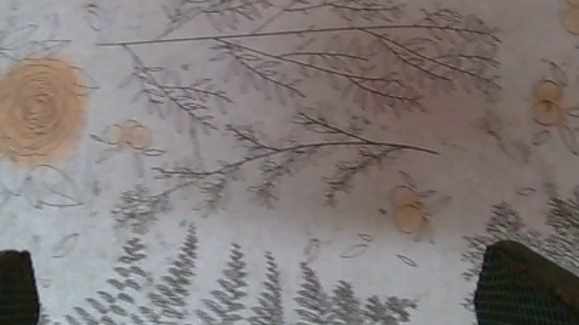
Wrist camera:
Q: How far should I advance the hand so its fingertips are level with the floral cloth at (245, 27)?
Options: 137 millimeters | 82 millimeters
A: 137 millimeters
